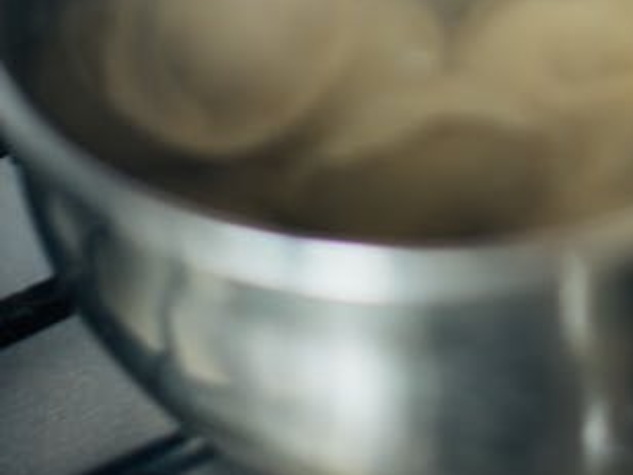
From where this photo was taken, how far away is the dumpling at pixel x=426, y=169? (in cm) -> 47.1 cm
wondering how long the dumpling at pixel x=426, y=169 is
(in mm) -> 46 mm
